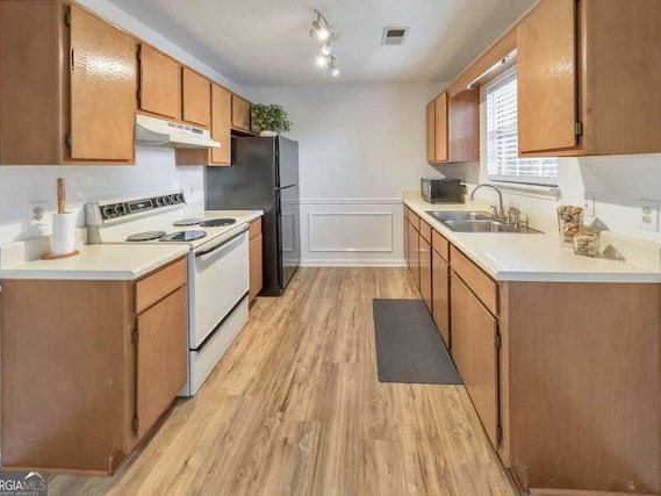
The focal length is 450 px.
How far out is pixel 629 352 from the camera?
63.6 inches

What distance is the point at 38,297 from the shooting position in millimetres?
1865

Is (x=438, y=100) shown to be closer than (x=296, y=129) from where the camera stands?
Yes

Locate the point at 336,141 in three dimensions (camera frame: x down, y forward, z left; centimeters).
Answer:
(-138, 576, -8)

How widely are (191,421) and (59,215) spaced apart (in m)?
1.18

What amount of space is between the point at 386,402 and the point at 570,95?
68.4 inches

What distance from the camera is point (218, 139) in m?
3.99

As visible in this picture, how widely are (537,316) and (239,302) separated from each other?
2.44 metres

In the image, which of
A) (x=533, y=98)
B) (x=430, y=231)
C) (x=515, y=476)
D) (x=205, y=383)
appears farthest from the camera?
(x=430, y=231)

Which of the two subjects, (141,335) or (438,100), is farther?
(438,100)

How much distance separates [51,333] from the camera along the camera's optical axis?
73.4 inches

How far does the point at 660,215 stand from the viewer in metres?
1.63

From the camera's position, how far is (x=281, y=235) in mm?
4668

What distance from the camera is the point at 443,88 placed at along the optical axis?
5.53 meters

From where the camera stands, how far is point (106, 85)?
217 centimetres

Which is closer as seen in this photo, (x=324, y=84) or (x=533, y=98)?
(x=533, y=98)

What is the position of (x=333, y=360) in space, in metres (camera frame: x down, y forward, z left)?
(0.76, 3.01, -0.03)

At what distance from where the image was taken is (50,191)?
2.22m

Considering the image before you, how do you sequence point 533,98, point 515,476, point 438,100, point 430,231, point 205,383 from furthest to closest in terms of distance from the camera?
point 438,100 > point 430,231 > point 205,383 > point 533,98 > point 515,476

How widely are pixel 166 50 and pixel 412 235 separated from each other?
2.91 meters

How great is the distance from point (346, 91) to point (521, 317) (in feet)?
15.2

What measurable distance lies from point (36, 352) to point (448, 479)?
1.77 meters

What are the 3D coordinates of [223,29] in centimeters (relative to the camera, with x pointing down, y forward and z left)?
(-167, 344, 81)
